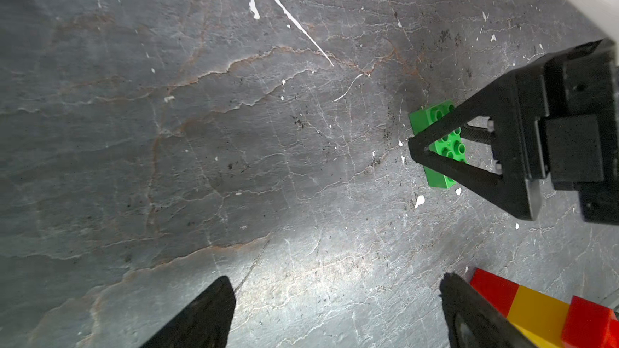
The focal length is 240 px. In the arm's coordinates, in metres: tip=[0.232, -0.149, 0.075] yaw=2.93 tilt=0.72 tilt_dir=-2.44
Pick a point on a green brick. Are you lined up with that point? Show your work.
Green brick: pixel (449, 146)
Spot straight below the gripper: (292, 251)
Gap right in the image ≈ 0.115 m
Gap up in the image ≈ 0.066 m
Image right, in the arm's axes = (cos(yaw), sin(yaw)) = (cos(2.93), sin(2.93)) = (-0.978, 0.210)
Image up, in the arm's axes = (-sin(yaw), cos(yaw)) = (-0.210, -0.978)
Move = gap right × image right + gap up × image up = 0.115 × (-0.978, 0.210) + 0.066 × (-0.210, -0.978) = (-0.126, -0.040) m
Target = tip + move = (0.232, -0.149) + (-0.126, -0.040) = (0.106, -0.189) m
Distance to move = √((-0.126)² + (-0.040)²) = 0.132 m
Lined up (within 0.02 m)? 0.132 ≥ 0.02, so no
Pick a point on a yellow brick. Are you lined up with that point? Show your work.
Yellow brick: pixel (538, 312)
Spot straight below the gripper: (292, 251)
Gap right in the image ≈ 0.180 m
Gap up in the image ≈ -0.056 m
Image right, in the arm's axes = (cos(yaw), sin(yaw)) = (cos(2.93), sin(2.93)) = (-0.978, 0.210)
Image up, in the arm's axes = (-sin(yaw), cos(yaw)) = (-0.210, -0.978)
Move = gap right × image right + gap up × image up = 0.180 × (-0.978, 0.210) + (-0.056) × (-0.210, -0.978) = (-0.164, 0.093) m
Target = tip + move = (0.232, -0.149) + (-0.164, 0.093) = (0.068, -0.056) m
Distance to move = √((-0.164)² + 0.093²) = 0.189 m
Lined up (within 0.02 m)? 0.189 ≥ 0.02, so no
